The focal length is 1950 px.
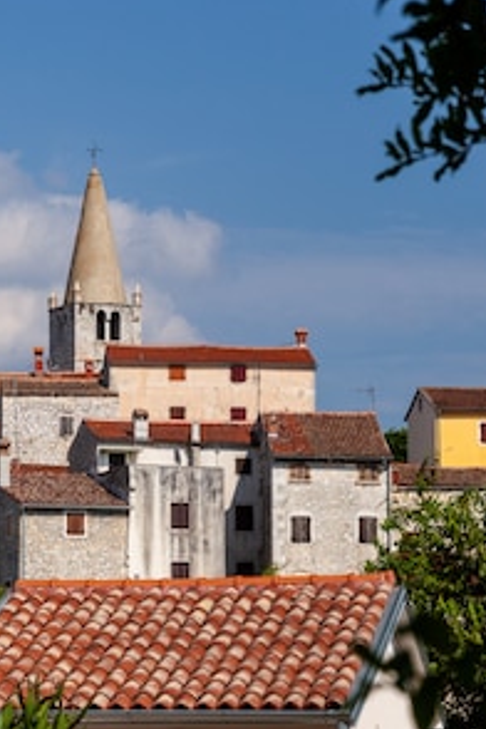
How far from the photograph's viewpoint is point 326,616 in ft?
66.2

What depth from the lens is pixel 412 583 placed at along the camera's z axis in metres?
33.7

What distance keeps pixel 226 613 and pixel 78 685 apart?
2260 millimetres

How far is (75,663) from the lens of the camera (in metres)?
19.3

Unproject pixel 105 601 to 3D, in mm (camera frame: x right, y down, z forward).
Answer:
(-1463, 2518, 20627)

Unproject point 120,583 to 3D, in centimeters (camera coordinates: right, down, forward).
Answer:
(-131, 234, 2071)

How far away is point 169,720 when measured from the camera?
18309 mm

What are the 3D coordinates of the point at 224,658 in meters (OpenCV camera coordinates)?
(-0.18, 2.91, 19.23)

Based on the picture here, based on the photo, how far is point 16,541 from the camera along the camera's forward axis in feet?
258

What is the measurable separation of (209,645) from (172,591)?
138 centimetres

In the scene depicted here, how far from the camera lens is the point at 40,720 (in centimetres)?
861

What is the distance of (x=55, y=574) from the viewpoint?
255 ft

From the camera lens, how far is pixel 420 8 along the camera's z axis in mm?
2545

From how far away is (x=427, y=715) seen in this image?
2.42 m
